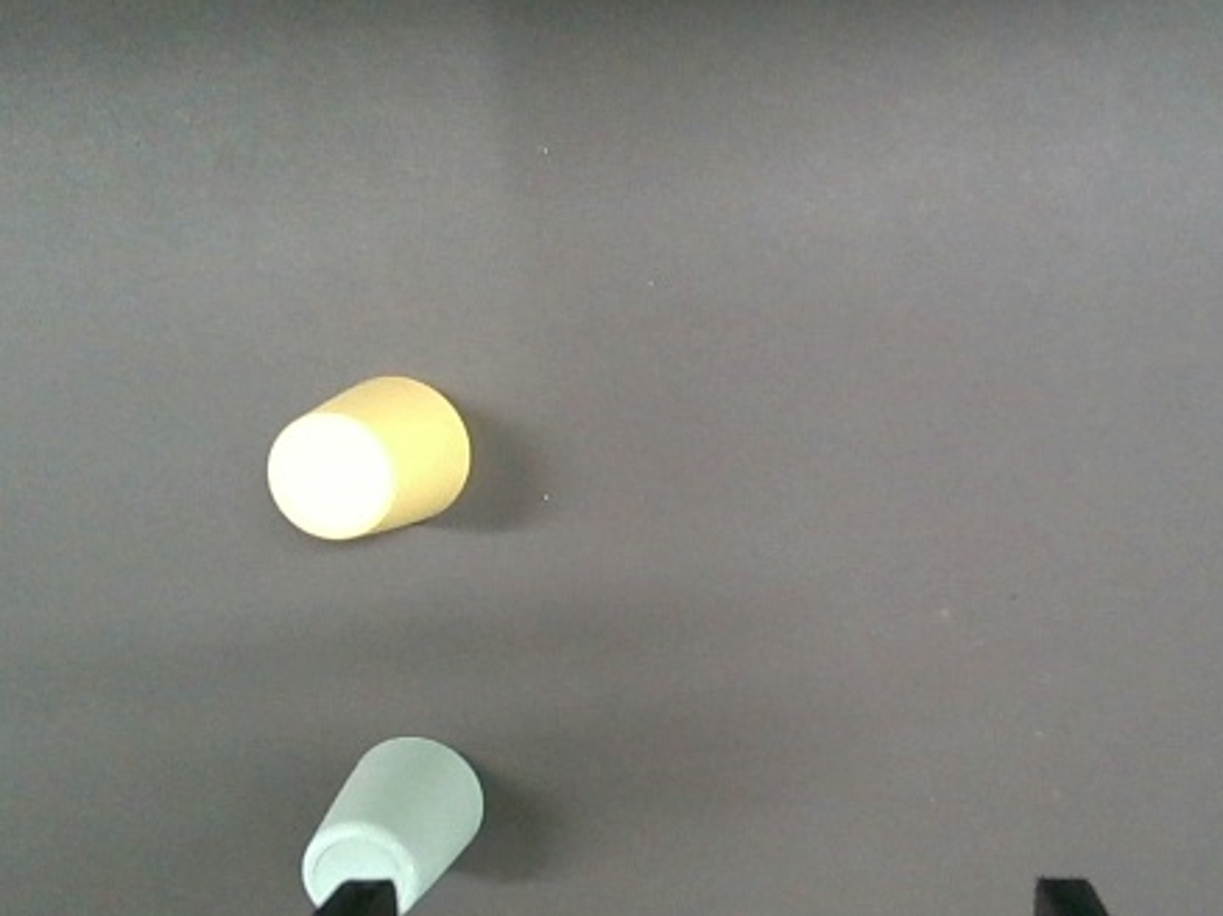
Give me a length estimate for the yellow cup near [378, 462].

Roughly 4.0 in

